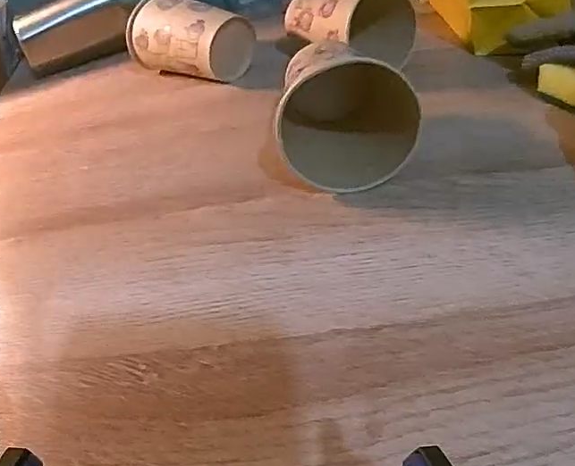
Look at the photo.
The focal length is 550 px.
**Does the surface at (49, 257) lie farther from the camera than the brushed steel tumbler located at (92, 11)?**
No.

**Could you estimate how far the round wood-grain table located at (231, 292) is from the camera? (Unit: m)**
0.242 metres.

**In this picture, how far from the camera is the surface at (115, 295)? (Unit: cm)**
24.6 centimetres.

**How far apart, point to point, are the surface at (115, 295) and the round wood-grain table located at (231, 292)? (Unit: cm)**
5.5 centimetres.

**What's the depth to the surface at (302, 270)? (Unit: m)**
0.248 metres.

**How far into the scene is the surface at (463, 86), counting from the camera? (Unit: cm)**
37.4 centimetres.

